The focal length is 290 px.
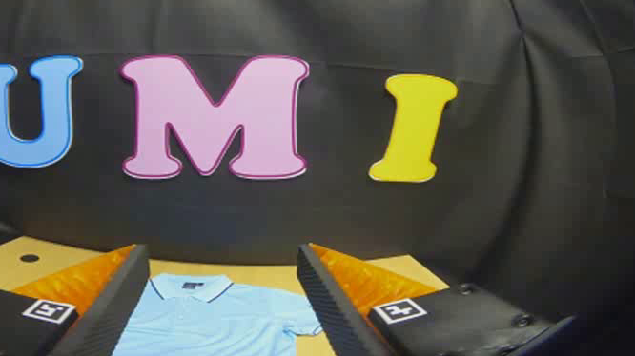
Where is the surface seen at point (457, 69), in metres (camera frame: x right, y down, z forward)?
(0.378, -0.273, 0.592)

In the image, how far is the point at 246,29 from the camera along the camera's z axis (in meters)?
0.448

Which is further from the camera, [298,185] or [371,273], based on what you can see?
[298,185]

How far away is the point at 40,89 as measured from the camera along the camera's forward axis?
36.6cm

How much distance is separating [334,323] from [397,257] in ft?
2.628

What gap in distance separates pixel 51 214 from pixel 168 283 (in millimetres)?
371

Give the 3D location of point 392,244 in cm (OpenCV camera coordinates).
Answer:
(22.5, 21.1, 77.1)

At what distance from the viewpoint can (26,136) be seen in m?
0.394

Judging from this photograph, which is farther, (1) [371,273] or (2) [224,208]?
(2) [224,208]

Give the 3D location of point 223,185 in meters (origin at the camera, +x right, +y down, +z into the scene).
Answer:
(-0.189, 0.018, 0.567)

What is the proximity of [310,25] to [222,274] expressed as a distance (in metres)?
0.659

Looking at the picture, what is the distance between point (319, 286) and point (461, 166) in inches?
28.82

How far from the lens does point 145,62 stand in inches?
16.42

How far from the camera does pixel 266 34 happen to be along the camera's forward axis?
463 mm

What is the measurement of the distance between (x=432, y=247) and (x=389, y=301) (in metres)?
0.842

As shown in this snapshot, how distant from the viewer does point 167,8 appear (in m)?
0.386

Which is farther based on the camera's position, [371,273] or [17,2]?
[17,2]

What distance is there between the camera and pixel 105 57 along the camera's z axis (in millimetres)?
391

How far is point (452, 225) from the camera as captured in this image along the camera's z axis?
2.659 ft

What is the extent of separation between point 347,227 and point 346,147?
22.8cm

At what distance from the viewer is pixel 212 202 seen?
0.577 m
